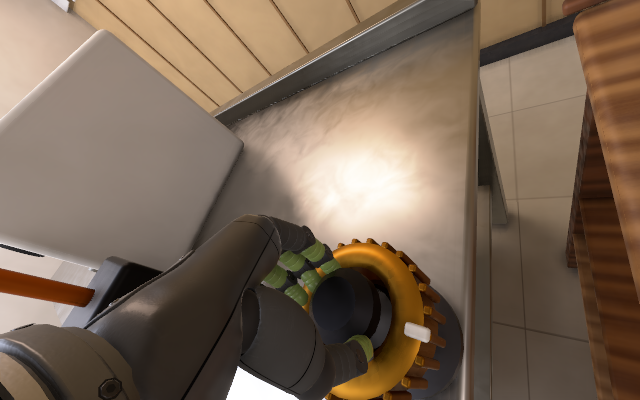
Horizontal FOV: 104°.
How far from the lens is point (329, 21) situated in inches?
62.11

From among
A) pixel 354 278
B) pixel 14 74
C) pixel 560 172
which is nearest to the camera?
pixel 354 278

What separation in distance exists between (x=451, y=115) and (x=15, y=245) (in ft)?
2.442

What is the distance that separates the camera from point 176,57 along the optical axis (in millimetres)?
2194

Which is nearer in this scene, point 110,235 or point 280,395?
point 280,395

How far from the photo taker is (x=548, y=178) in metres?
1.013

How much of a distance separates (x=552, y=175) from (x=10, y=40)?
340.7cm

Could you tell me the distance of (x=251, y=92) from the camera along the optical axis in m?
0.830

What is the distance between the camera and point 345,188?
42.5cm

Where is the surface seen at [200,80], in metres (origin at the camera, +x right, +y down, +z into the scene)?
(-1.124, -1.124, 2.361)

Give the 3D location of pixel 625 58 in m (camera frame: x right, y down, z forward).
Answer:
(0.335, -0.155, 0.275)

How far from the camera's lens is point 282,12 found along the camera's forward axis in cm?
160.9

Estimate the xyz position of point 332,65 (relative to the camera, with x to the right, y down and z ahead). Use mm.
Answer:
(32, -344, 642)

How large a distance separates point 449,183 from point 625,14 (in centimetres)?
28.4

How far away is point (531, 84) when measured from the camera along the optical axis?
126.3 centimetres

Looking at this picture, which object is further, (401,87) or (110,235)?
(110,235)

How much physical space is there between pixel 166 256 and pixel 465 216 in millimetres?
625

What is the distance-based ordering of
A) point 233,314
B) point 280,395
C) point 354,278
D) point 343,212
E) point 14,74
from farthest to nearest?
1. point 14,74
2. point 343,212
3. point 280,395
4. point 354,278
5. point 233,314

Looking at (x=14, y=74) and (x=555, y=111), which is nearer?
(x=555, y=111)

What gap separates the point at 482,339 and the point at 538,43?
155.9 cm

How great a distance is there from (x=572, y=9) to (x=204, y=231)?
2.606 feet

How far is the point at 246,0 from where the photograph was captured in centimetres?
160.6

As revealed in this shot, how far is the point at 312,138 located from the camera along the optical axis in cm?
57.2
